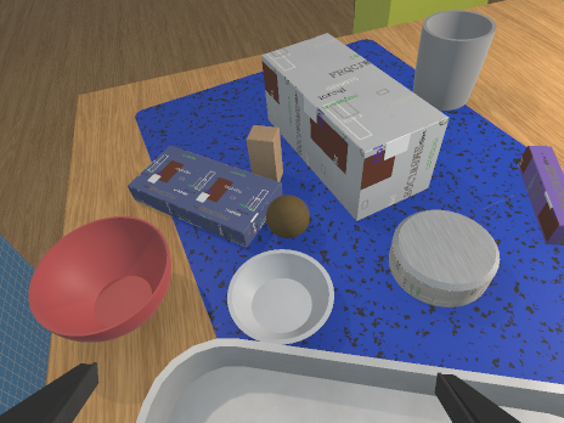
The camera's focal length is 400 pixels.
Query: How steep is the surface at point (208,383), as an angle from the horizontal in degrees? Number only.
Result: 0
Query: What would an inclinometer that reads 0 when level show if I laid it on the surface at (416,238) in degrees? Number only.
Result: 0
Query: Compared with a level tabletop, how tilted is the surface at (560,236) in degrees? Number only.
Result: 90
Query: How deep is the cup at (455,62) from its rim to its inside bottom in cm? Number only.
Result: 9
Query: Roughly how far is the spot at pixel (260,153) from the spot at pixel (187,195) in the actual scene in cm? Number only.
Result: 9
